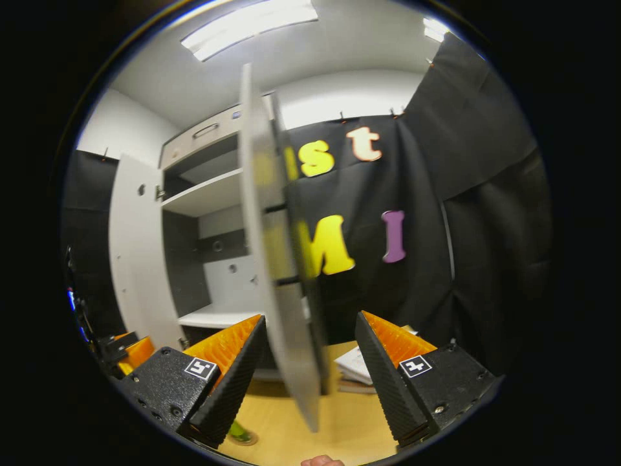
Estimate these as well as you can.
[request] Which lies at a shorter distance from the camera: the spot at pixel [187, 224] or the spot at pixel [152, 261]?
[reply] The spot at pixel [152, 261], I think.
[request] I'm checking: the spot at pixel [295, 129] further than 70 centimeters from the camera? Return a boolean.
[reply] True
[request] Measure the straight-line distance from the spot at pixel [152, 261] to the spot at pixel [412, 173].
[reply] Looks like 130.9 centimeters.
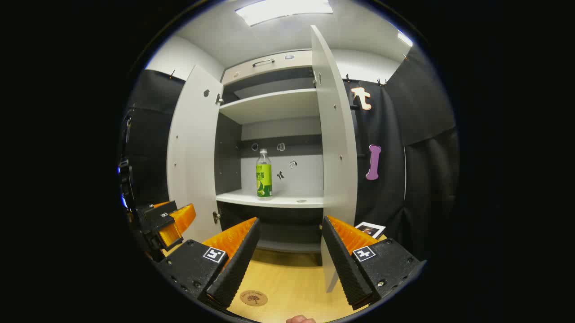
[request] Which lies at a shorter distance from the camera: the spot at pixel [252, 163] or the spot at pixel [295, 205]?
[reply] The spot at pixel [295, 205], I think.
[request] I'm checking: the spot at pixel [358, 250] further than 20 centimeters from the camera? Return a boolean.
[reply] False
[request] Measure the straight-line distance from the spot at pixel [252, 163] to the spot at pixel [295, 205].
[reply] Looks like 45.0 centimeters.
